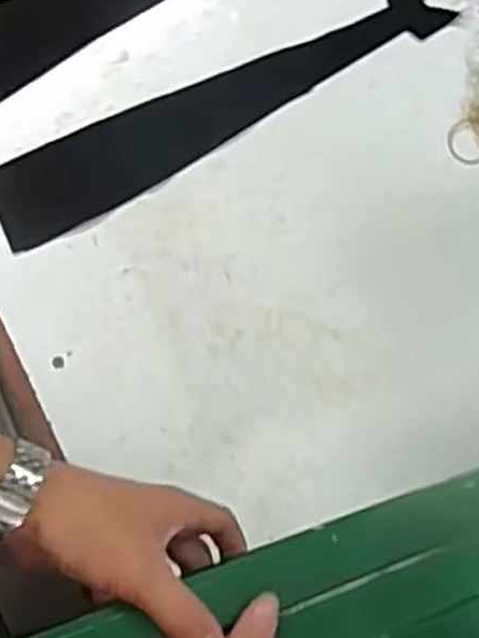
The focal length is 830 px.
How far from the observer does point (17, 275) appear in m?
0.775

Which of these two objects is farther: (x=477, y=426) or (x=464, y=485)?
(x=477, y=426)

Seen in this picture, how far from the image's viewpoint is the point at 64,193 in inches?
31.00

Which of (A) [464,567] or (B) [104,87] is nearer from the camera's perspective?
(A) [464,567]

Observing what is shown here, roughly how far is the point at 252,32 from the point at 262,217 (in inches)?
7.57

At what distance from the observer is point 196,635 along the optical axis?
451 mm

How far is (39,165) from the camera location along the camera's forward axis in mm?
797

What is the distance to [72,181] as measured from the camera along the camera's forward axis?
2.594 feet

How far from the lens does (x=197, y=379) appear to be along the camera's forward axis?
76.9 cm

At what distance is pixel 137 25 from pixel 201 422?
398 mm

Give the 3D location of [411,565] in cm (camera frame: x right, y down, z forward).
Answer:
(9.9, 13.9, 48.9)

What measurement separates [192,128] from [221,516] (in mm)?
415

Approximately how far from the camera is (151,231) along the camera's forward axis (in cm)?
78.8

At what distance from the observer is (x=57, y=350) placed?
0.766m

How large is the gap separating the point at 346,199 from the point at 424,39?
196 millimetres

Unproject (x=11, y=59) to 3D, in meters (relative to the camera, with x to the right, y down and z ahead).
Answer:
(-0.226, -0.259, 0.806)

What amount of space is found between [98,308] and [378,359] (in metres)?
0.264

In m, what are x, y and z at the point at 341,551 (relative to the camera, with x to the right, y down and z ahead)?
(0.059, 0.132, 0.492)

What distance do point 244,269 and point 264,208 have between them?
63mm

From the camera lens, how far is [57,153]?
800 millimetres
